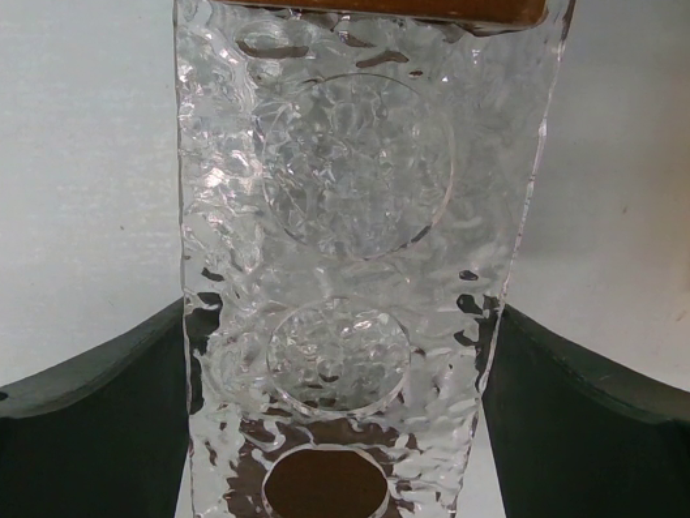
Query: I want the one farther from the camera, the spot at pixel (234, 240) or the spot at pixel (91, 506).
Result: spot at pixel (234, 240)
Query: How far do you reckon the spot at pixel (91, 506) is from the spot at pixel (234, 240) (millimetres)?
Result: 58
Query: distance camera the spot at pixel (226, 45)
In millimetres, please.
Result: 102
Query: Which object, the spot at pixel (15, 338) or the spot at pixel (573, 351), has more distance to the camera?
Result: spot at pixel (15, 338)
